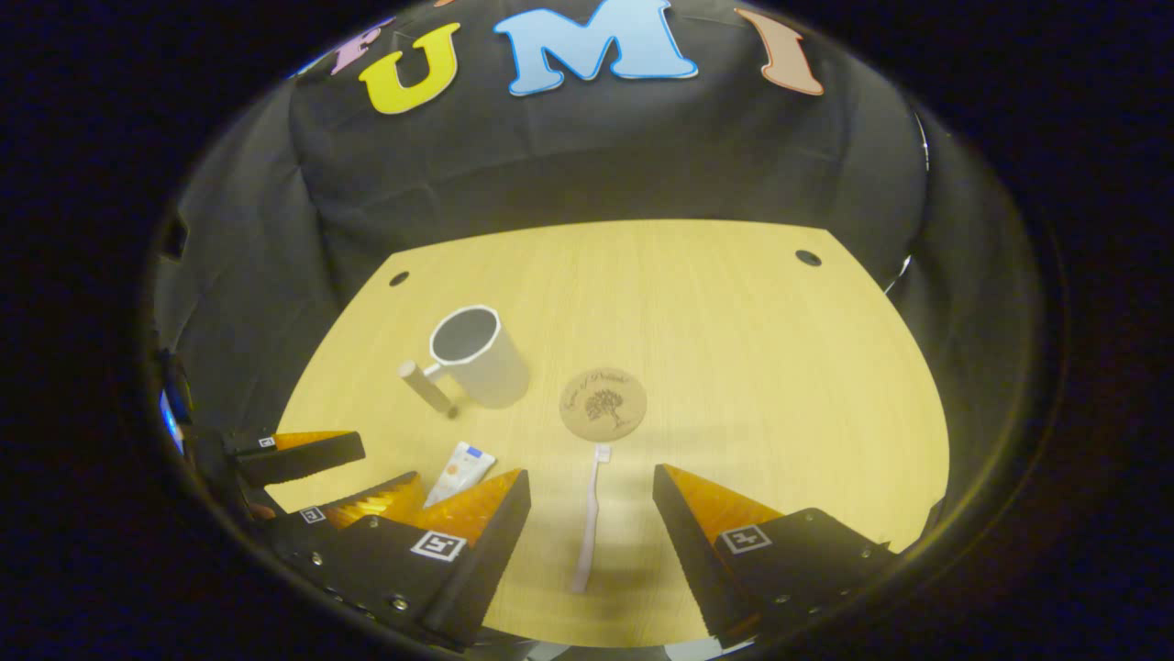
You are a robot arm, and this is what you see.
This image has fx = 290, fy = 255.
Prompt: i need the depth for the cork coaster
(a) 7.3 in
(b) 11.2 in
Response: b

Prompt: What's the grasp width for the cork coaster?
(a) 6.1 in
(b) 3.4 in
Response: b

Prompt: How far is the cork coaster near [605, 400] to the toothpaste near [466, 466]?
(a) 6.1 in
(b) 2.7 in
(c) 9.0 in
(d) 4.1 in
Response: a

